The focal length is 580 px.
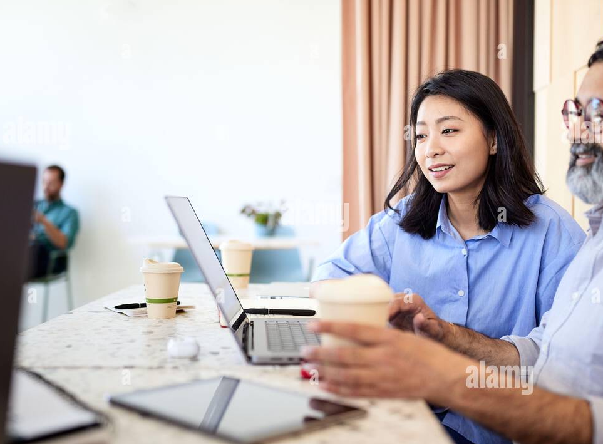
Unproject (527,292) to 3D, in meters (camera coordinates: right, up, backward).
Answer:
(0.55, -0.17, -1.39)

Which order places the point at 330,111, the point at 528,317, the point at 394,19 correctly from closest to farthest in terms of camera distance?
the point at 528,317 < the point at 394,19 < the point at 330,111

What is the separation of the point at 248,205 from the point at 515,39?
7.39 feet

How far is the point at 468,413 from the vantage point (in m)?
0.71

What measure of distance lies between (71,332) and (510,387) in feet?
2.60

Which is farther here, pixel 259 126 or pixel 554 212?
pixel 259 126

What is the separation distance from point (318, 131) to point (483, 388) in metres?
4.20

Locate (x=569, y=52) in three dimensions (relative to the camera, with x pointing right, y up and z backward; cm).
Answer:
(126, 80, -275)

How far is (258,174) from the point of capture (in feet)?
15.8

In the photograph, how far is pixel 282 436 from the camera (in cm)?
58

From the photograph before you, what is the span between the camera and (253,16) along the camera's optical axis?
4.84 metres

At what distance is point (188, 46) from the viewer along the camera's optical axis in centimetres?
487

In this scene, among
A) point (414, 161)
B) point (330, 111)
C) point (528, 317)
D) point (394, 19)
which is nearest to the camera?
point (528, 317)

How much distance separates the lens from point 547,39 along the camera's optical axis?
3057 mm

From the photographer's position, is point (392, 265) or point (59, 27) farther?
point (59, 27)

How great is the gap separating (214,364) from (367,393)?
0.29m

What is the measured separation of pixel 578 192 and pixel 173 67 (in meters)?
4.27

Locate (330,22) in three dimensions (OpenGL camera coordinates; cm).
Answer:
(24, 162, -479)

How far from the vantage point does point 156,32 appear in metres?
4.89

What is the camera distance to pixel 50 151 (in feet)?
16.1

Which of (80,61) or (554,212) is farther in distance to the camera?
(80,61)

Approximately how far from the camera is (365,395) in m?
0.67

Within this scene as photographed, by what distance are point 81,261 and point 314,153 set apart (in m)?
2.13
